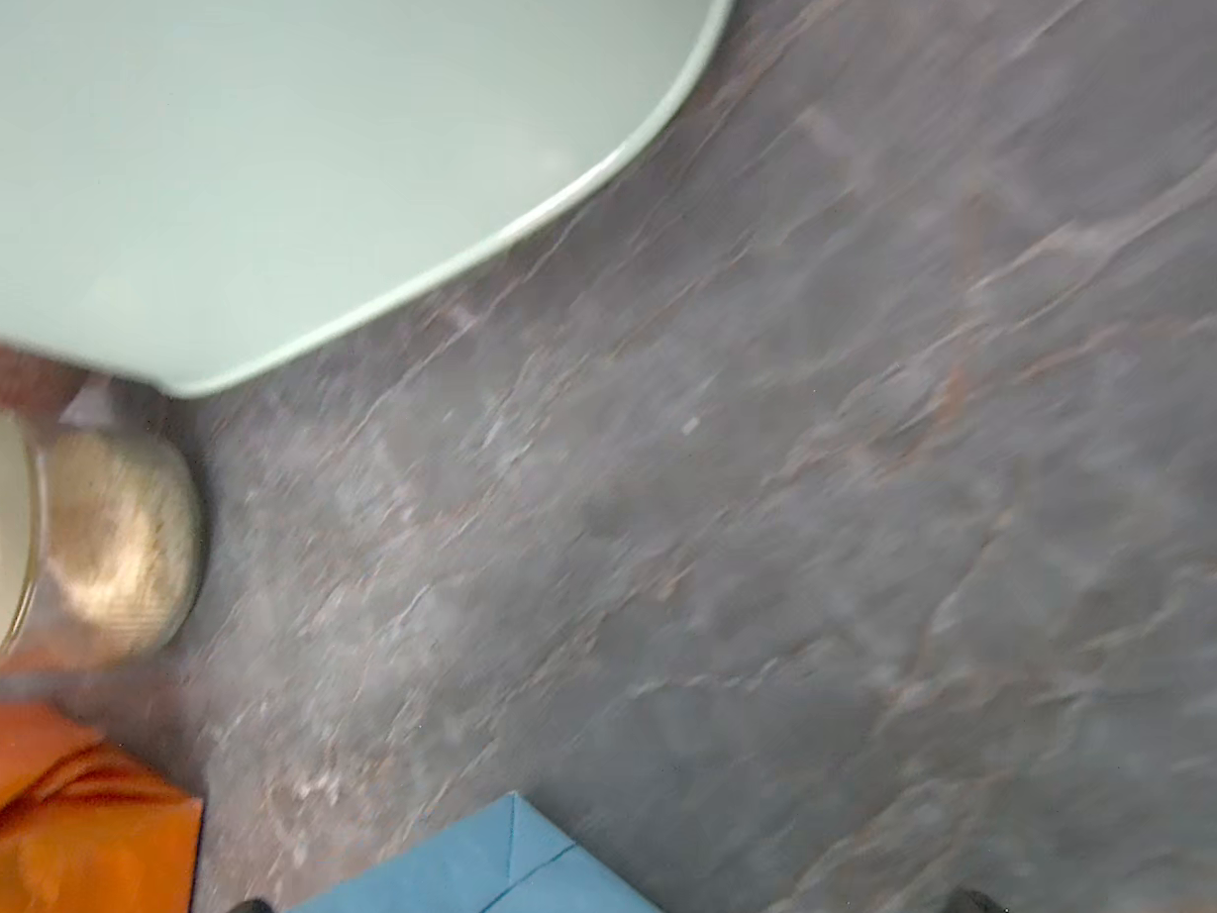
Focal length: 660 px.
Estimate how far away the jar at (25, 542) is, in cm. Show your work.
Real span ≈ 7.4 cm
Edge pixels: (25, 417), (25, 670)
Span in the image = 670 − 417 = 253 px
Distance = focal length × real span ÷ span in the image = 660 × 7.4 ÷ 253 = 19.3 cm
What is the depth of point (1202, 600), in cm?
10.5
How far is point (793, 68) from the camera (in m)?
0.144
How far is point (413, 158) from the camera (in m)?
0.132
